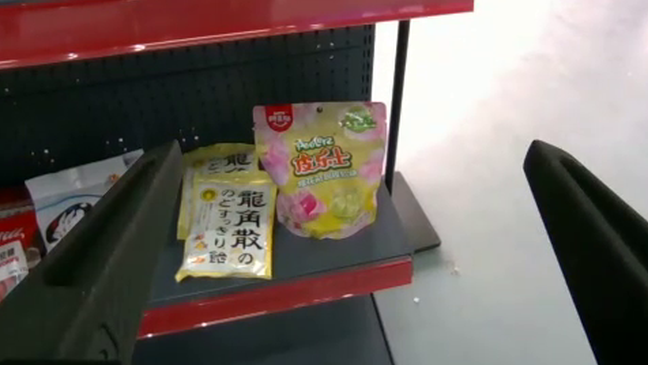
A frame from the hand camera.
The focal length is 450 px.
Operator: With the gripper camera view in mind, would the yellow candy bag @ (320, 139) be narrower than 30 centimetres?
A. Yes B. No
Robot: A
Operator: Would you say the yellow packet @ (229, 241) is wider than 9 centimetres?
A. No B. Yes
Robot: B
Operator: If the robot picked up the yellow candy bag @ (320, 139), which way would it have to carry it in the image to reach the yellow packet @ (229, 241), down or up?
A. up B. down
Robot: B
